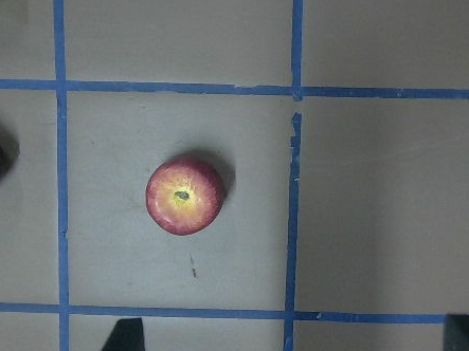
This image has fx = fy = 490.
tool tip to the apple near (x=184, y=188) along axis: 0.29 metres
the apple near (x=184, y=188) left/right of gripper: left
